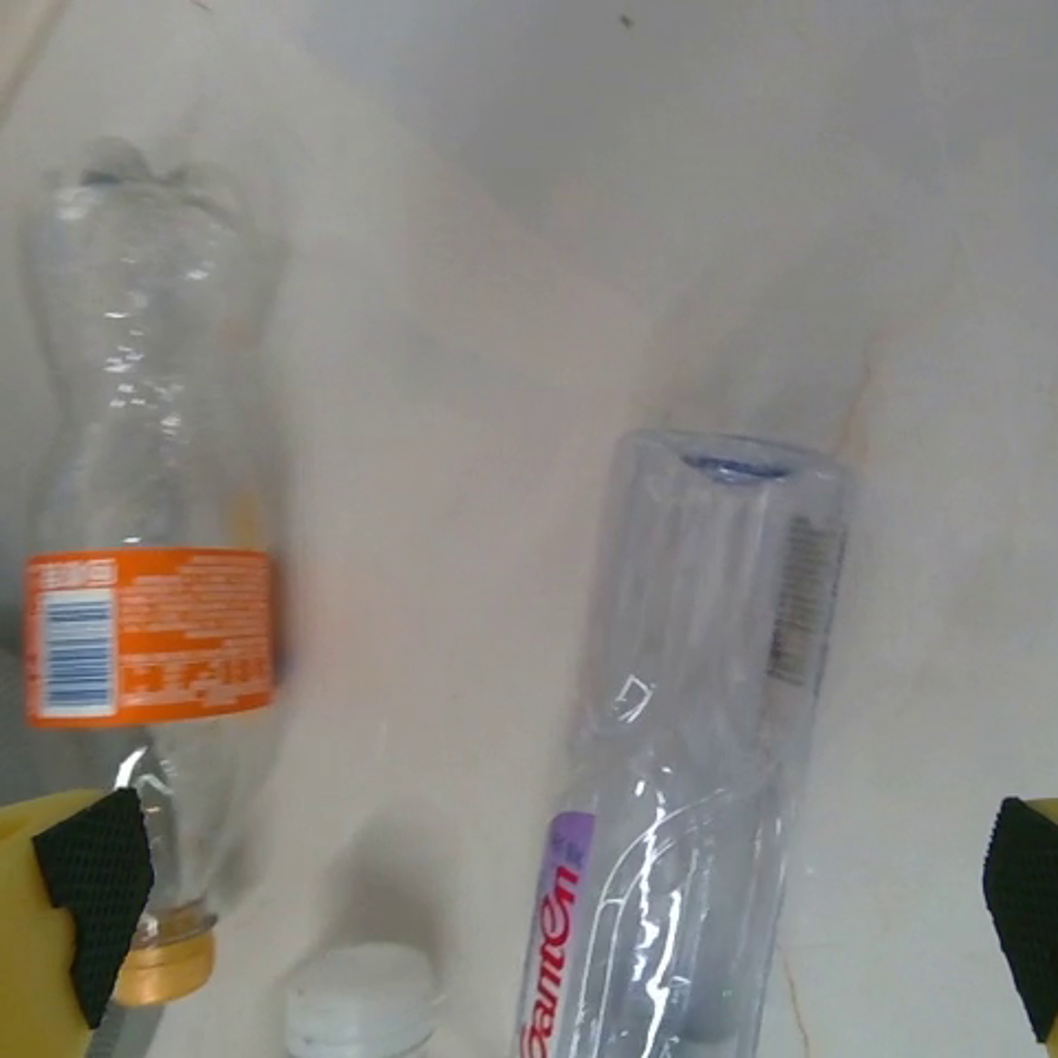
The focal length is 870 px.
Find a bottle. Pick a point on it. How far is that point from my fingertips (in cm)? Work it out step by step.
Where the fingertips would meet: at (568, 838), depth: about 9.4 cm
Bottle: at (150, 682), depth: about 23.8 cm
Ahead = object depth - fingertip depth = 23.8 - 9.4 = 14.4 cm
Right of the fingertips: about -11.3 cm
Down from the fingertips: about 0.9 cm
Straight-line distance = sqrt(ahead^2 + right^2 + down^2) = sqrt(14.4^2 + (-11.3)^2 + 0.9^2) = 18.3 cm
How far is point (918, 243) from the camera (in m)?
0.21
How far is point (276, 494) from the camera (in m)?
0.30
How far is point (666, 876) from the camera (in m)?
0.18
